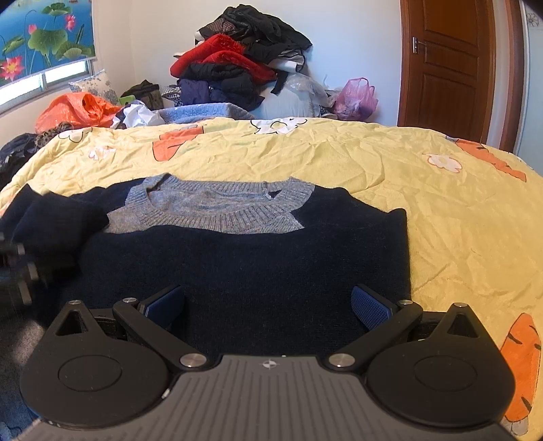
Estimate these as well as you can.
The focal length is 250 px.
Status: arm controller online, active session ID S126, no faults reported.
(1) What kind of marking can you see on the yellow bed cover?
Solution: Scattered orange and white printed shapes
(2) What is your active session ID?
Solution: S126
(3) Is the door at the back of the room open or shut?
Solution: Shut
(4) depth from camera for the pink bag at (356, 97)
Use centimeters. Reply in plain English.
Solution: The depth is 153.4 cm.
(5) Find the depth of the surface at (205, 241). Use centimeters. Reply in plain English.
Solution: That's 18.5 cm.
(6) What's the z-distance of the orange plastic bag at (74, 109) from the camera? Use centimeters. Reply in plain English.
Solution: The depth is 64.0 cm.
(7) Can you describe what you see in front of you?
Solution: A dark garment with a grey section lies on a bed with a yellow cover in front of my black gripper, with a pile of clothes, some bags and a brown door in the background.
